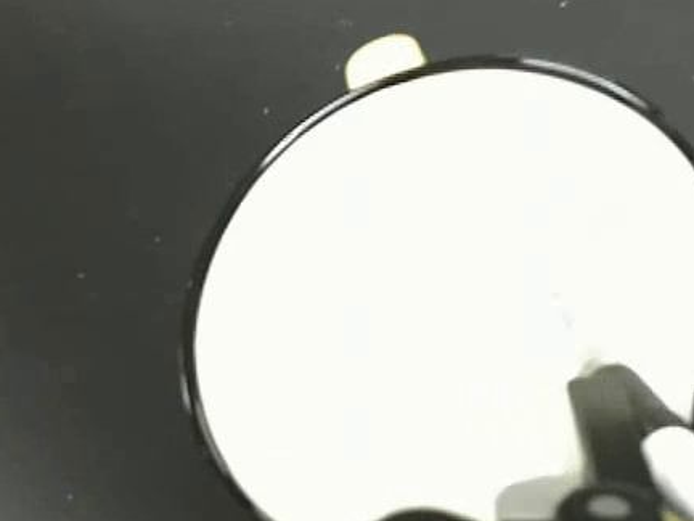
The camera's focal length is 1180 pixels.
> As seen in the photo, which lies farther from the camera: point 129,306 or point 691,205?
Point 129,306
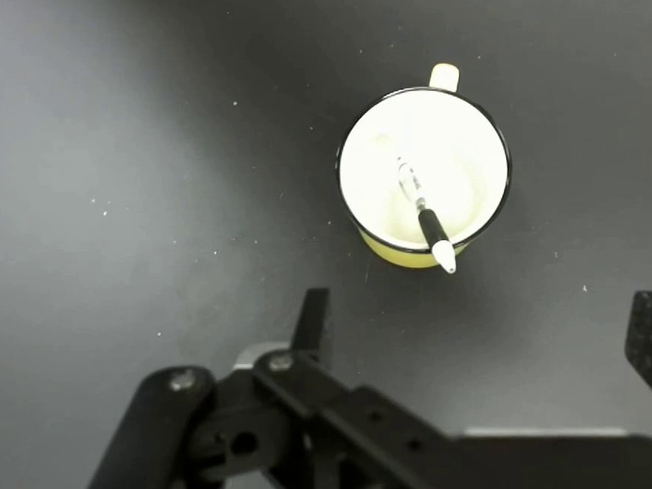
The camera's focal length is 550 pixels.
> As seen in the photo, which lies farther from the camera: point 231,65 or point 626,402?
Point 231,65
